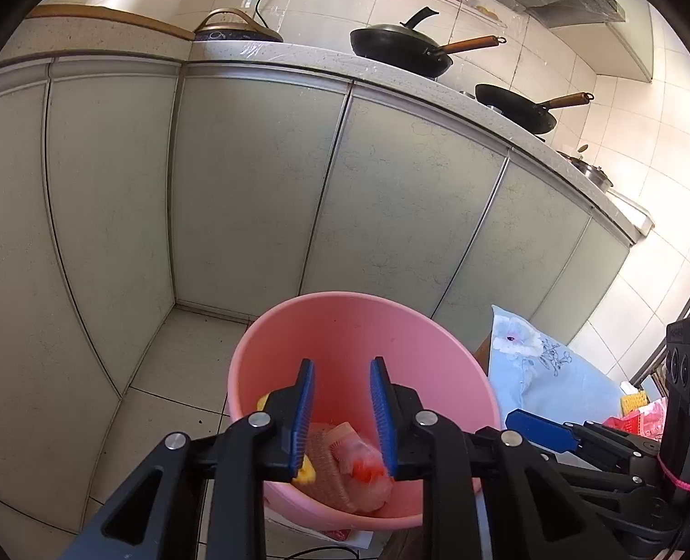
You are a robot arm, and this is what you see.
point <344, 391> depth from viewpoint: 33.8 cm
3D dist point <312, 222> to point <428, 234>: 28.1 cm
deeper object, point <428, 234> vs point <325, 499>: point <428, 234>
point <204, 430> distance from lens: 52.4 cm
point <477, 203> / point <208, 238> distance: 67.8 cm
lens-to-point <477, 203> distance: 62.3 cm
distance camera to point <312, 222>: 64.7 cm
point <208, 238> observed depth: 65.5 cm
